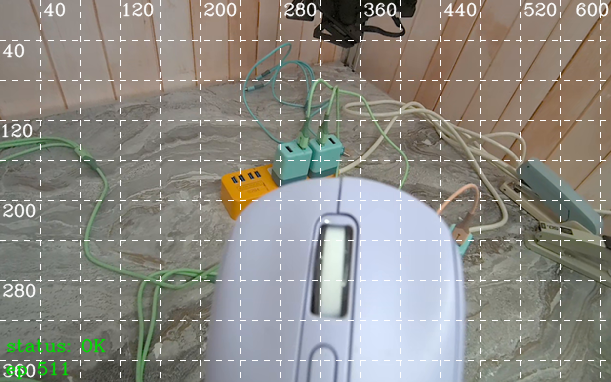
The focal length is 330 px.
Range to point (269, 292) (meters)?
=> 0.065 m.
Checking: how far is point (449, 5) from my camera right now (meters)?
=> 0.654 m.
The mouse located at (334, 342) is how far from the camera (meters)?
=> 0.058 m.
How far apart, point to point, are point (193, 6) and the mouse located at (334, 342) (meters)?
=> 0.616 m.
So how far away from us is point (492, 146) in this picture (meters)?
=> 0.629 m.
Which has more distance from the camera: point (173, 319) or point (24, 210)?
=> Point (24, 210).
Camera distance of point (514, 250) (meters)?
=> 0.450 m.
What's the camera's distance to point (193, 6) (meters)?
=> 0.561 m.
